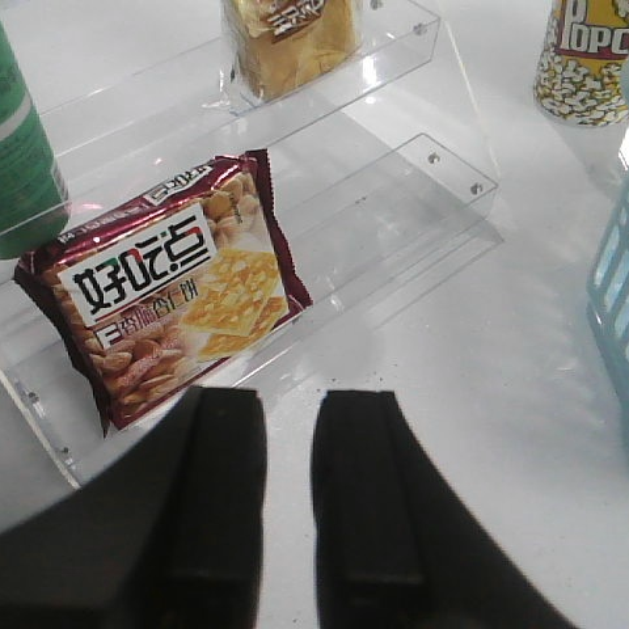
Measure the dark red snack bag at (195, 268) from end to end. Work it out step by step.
Actual size ~ 13.3 cm
Edge pixels: (66, 345), (276, 221)
Apparent size = sqrt((276 - 66)**2 + (345 - 221)**2) = 244 px
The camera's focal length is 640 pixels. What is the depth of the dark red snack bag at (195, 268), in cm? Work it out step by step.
Depth = focal length * actual size / apparent size = 640 * 13.3 / 244 = 34.9 cm
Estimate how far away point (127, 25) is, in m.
0.665
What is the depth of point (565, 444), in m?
0.379
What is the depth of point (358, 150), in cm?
54.2
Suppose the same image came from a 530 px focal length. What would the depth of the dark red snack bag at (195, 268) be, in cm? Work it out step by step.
Depth = focal length * actual size / apparent size = 530 * 13.3 / 244 = 28.9 cm
